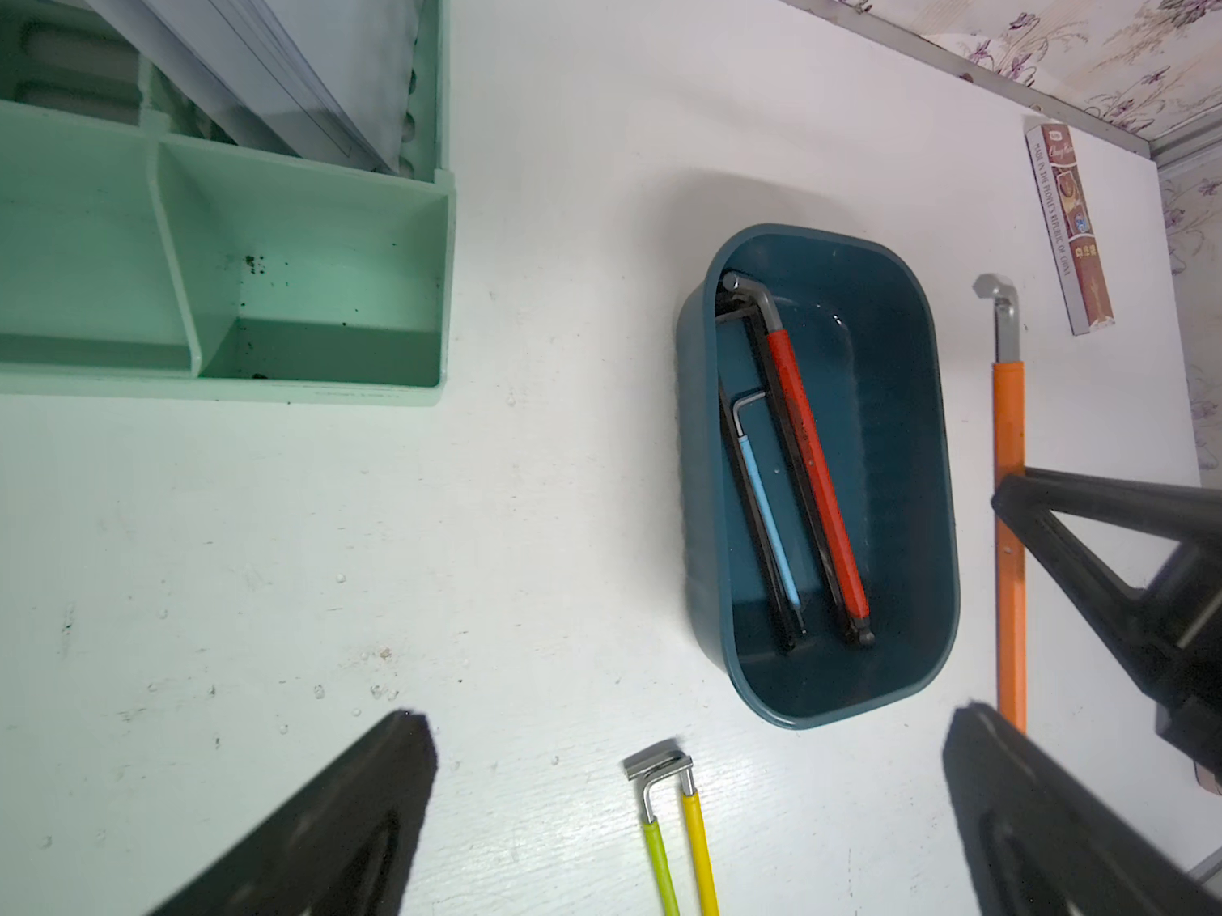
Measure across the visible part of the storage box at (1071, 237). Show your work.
True span ≈ 19.3 cm
Edge pixels: (1044, 124), (1094, 329)
Span in pixels = √((1094 - 1044)² + (329 - 124)²) = 211 px
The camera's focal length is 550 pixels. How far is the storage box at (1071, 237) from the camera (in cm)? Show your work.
Depth = focal length · true span / span in pixels = 550 · 19.3 / 211 = 50.3 cm
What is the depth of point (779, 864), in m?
0.328
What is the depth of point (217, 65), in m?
0.179
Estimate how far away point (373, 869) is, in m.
0.080
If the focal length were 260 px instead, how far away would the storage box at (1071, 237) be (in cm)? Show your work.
Depth = focal length · true span / span in pixels = 260 · 19.3 / 211 = 23.8 cm
